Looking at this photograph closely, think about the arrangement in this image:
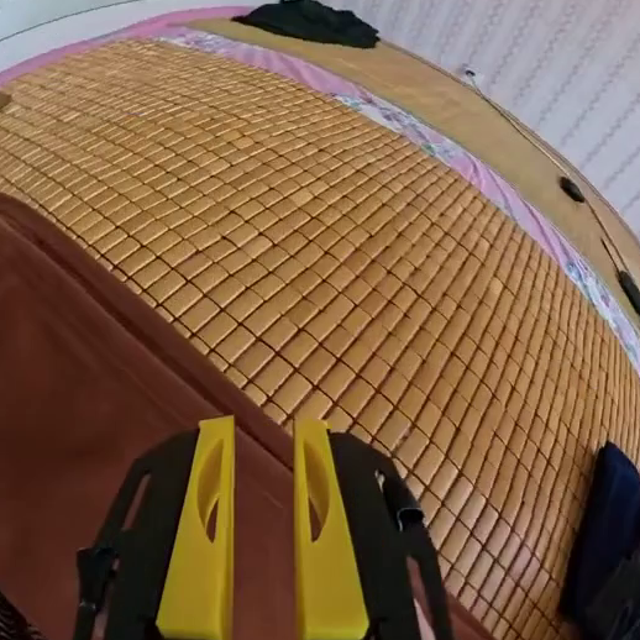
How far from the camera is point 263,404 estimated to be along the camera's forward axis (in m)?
0.315

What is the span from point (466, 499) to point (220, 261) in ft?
1.249

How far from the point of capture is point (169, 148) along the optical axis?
0.499m

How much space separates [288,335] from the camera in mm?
364

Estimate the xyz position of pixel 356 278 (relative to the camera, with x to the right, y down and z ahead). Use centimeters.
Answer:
(4.6, -5.3, 44.7)

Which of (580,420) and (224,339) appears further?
(580,420)

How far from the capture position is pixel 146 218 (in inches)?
15.80

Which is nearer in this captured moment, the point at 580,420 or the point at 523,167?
the point at 580,420

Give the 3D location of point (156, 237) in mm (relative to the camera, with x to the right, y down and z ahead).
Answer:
(-190, -107, 390)

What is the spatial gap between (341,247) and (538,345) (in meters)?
0.339

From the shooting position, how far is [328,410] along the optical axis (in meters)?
0.330

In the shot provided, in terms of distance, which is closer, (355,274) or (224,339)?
(224,339)

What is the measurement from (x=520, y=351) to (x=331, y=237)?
315mm

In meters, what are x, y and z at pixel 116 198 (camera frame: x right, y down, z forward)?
(-0.257, -0.177, 0.408)

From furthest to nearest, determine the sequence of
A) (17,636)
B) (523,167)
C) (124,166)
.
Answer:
(523,167) > (124,166) > (17,636)

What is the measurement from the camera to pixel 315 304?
1.311ft

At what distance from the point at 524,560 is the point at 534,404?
20.9 cm

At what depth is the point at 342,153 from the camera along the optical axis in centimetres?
61.4

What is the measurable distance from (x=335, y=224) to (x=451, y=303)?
7.52 inches

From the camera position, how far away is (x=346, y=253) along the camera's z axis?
0.463 m

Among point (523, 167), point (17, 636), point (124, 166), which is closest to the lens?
point (17, 636)

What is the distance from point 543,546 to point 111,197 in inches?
27.92

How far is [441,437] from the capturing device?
35.1cm
